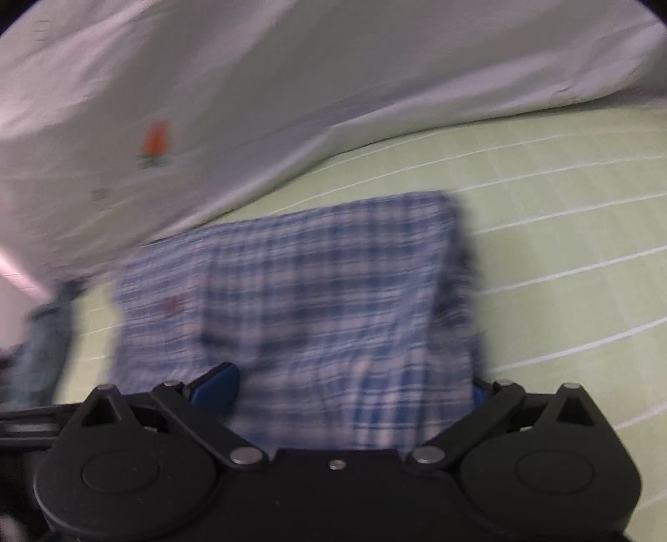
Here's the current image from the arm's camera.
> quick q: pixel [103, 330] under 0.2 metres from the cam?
no
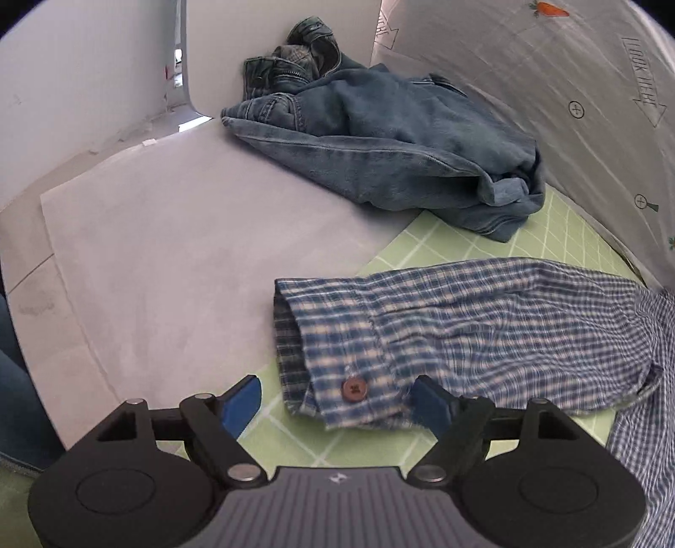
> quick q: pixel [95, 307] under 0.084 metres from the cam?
no
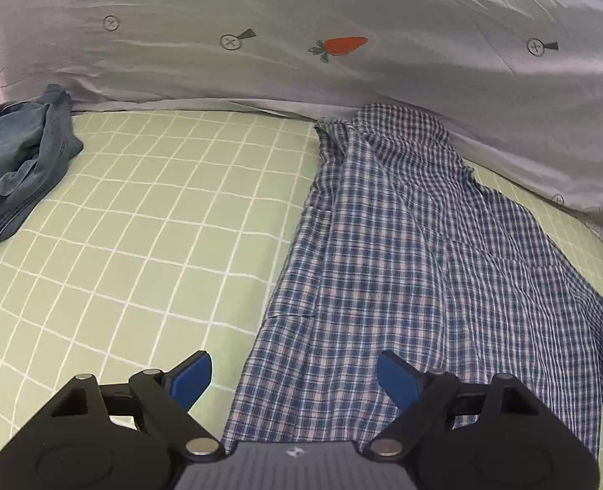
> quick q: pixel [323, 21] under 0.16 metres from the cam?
no
